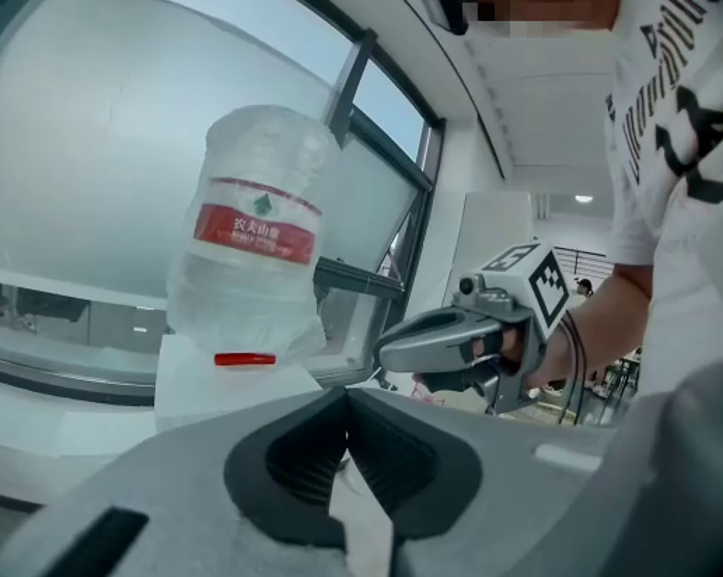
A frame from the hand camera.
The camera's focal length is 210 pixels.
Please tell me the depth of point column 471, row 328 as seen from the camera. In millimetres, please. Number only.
168
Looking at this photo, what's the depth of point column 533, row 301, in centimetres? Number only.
14.7
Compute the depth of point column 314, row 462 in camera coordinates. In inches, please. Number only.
2.9
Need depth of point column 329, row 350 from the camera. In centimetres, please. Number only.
149.6
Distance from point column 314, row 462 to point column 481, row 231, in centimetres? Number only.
147.3
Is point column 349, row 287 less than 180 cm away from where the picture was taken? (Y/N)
Y
